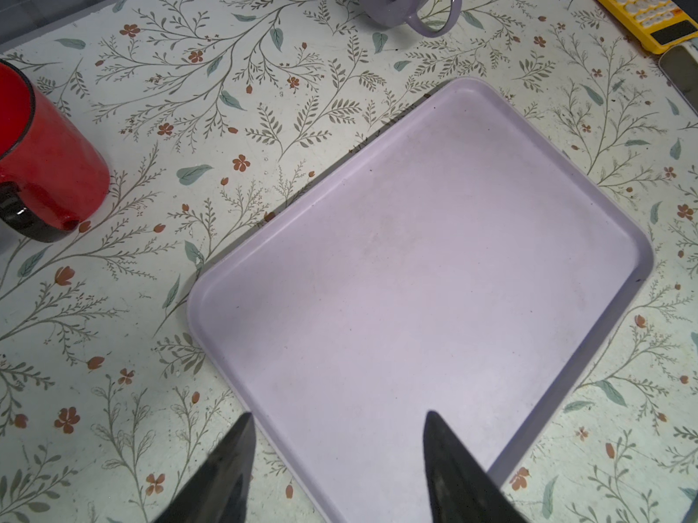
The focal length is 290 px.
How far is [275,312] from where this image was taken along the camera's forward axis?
0.811ft

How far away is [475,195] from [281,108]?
218 millimetres

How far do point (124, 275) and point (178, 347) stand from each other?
7.6 cm

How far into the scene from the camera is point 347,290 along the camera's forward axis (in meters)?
0.260

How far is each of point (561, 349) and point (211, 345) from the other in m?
0.305

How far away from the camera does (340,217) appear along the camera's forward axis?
278mm

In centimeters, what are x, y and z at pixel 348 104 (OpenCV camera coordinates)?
(-0.1, -15.9, 31.8)

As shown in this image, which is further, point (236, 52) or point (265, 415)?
point (236, 52)

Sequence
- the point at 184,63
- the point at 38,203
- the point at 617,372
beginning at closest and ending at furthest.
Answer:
the point at 38,203 < the point at 617,372 < the point at 184,63

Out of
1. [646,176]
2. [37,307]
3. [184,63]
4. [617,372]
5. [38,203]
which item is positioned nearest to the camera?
[38,203]

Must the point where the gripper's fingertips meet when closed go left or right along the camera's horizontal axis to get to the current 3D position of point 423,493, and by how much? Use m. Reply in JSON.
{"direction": "right", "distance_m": 0.061}

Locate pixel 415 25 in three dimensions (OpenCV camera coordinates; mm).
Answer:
(71, -237, 318)

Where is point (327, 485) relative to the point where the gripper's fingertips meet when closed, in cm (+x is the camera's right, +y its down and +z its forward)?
(-1.2, 10.6, 12.5)

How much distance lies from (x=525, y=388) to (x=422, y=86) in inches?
12.08

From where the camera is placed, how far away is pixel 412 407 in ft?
0.793

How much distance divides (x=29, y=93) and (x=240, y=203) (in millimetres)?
148

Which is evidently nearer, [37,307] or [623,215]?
[37,307]

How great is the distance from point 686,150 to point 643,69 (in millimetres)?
113

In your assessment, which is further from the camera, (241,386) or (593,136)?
(593,136)

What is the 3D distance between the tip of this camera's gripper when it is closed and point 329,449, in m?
0.156

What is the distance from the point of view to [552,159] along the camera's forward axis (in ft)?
1.066

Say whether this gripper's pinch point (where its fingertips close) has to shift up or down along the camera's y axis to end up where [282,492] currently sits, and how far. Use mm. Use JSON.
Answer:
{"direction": "down", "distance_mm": 110}

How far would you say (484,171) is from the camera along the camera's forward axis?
0.313 meters

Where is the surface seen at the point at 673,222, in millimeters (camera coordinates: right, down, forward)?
(350, -40, 329)

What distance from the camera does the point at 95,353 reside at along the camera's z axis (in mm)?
223

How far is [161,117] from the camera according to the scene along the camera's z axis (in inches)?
11.20

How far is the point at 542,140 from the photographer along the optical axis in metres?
0.324
